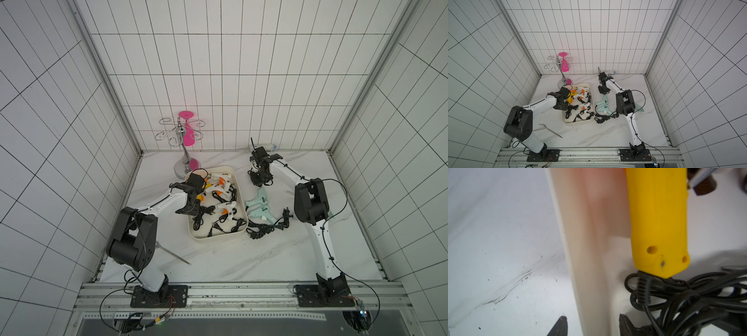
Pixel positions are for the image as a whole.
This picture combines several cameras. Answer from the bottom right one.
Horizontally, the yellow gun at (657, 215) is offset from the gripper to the right.
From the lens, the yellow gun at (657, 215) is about 68 mm away.
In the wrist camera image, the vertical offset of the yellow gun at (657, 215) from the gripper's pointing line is 78 mm up.
